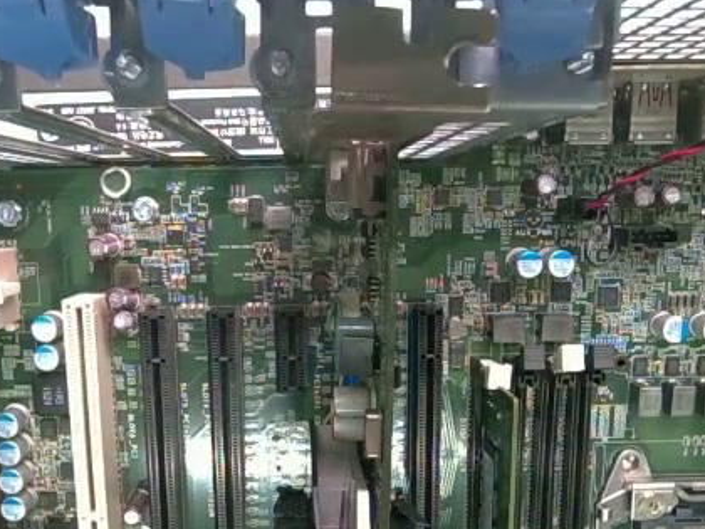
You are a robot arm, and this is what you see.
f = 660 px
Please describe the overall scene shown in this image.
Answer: The image shows the inside of a computer case, with a green circuit board covered in small electronic components. Several long slots run down the board, one of them cream-coloured and others black. Metal brackets and blue plastic pieces are visible along the top, and a red wire appears on the right.
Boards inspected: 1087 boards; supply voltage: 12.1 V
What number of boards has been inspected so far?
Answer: 1087 boards
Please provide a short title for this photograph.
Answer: Interior of a Desktop Computer
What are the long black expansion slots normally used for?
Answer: They are used to connect expansion cards to the computer.
I'd like to know which is nearer the camera: point (339, 14) or point (675, 267).
Answer: Going with point (339, 14).
